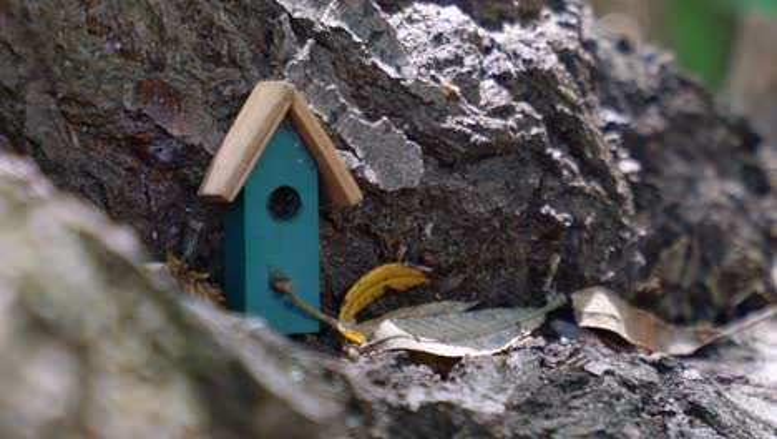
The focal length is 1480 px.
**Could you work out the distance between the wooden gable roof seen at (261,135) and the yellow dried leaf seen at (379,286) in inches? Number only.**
3.1

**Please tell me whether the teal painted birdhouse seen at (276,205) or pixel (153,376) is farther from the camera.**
teal painted birdhouse seen at (276,205)

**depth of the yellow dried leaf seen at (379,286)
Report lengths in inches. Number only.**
19.4

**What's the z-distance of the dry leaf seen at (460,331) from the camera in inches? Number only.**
18.9

